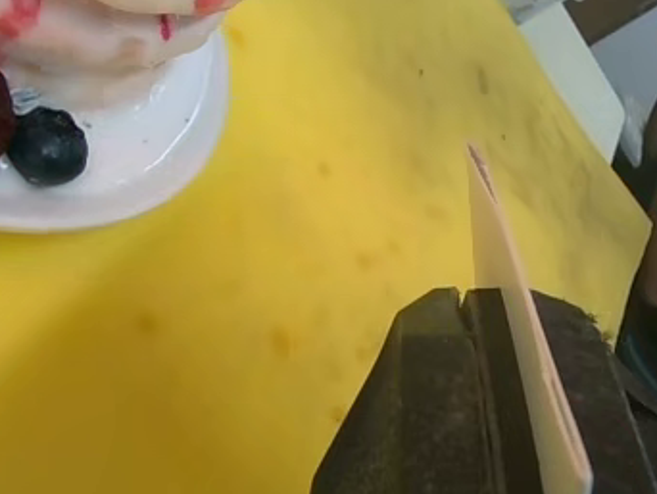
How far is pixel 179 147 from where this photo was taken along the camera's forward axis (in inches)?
5.79

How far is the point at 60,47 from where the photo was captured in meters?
0.12

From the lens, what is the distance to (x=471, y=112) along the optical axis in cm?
28.7

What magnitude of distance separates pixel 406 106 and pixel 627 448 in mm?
201

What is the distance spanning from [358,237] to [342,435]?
0.13 metres

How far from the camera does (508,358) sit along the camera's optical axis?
0.07 m

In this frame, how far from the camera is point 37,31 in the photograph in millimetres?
111

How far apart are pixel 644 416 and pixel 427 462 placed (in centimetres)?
2.0

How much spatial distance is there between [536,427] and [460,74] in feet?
0.82

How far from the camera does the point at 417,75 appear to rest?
0.27 metres

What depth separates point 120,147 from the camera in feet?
0.45

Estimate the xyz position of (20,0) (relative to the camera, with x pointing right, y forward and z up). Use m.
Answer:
(-0.041, 0.107, 0.033)

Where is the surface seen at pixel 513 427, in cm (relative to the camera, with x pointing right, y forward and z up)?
(1.5, 6.1, -1.5)

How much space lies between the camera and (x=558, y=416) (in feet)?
0.19

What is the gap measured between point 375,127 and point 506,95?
4.68 inches

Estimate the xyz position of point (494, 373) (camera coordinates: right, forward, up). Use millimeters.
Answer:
(15, 66, -11)

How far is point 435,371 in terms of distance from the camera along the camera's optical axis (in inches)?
2.61
